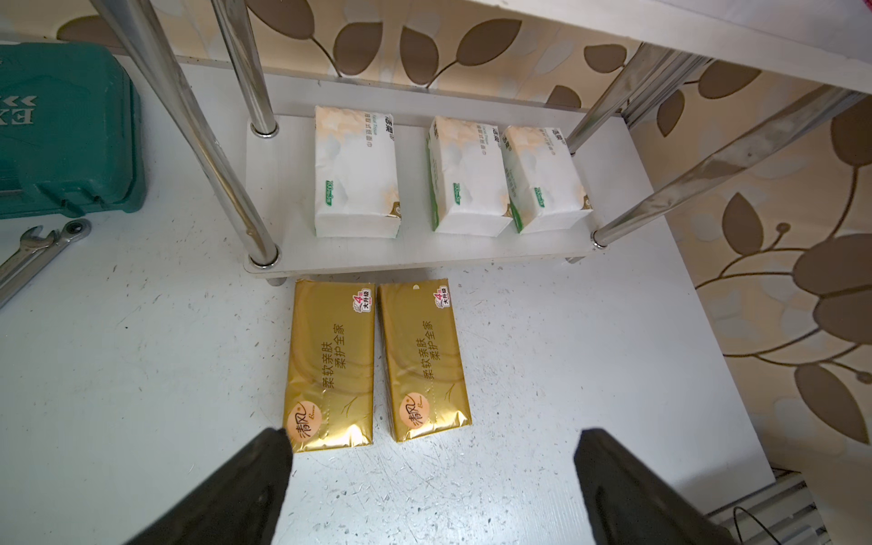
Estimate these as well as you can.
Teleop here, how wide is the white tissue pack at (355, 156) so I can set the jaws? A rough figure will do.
0.08m
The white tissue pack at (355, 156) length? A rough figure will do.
0.13m
